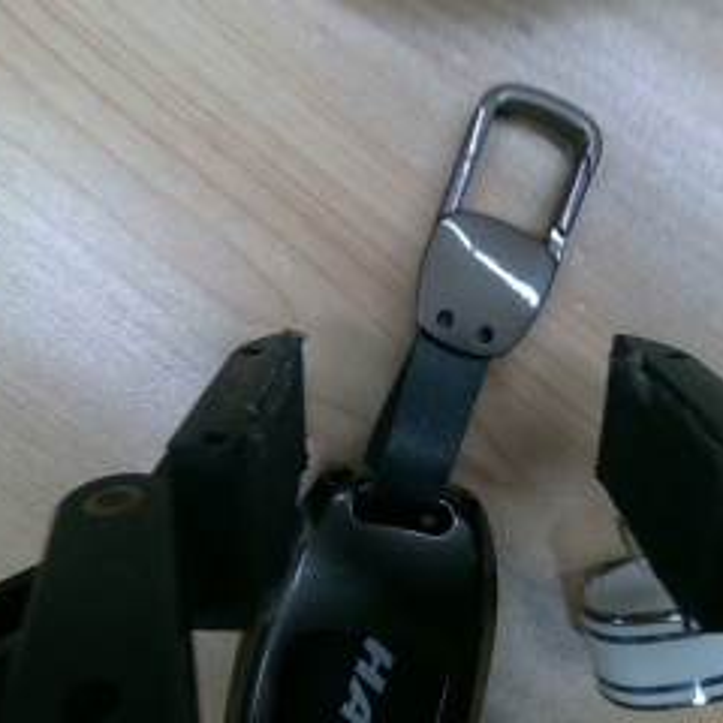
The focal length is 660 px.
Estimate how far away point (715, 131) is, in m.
0.108
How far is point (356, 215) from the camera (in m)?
0.109
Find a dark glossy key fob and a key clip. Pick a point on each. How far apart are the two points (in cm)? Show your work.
Dark glossy key fob: pixel (366, 652), depth ≈ 10.1 cm
Key clip: pixel (489, 266), depth ≈ 10.1 cm
Offset across the image ≈ 6.2 cm
Depth offset = 10.1 − 10.1 = 0.0 cm
Total distance = √(offset across the image² + depth offset²) = √(6.2² + 0.0²) = 6.2 cm
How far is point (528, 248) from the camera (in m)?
0.101
